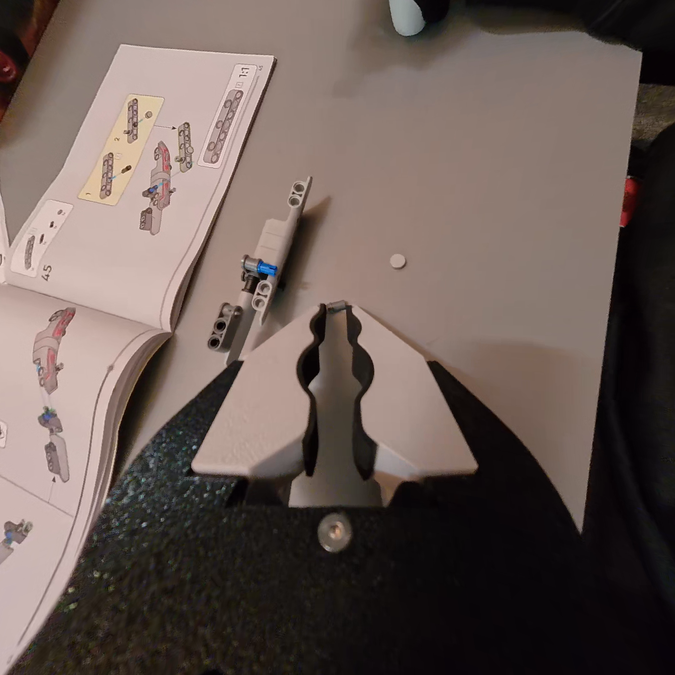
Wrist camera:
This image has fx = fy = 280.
Operator: What's the z-distance of the grey desk at (474, 164) from the camera? (in inches)
Robot: around 6.3 in
Operator: Of the small grey pin at (336, 304) and the dark grey connector at (223, 328), which lies nearer to the camera?
Robot: the dark grey connector
Operator: how far is the small grey pin at (336, 304) from the dark grey connector at (223, 328) in real life
(in inches)
Robot: around 2.3 in
Operator: Check if pixel (560, 45) is closer to camera than pixel (634, 413). (Y/N)
Robot: N
Operator: Judging from the image, how far is the round grey stud at (397, 261) from the grey desk at (474, 164)? (in inches)
Robot: around 2.9 in
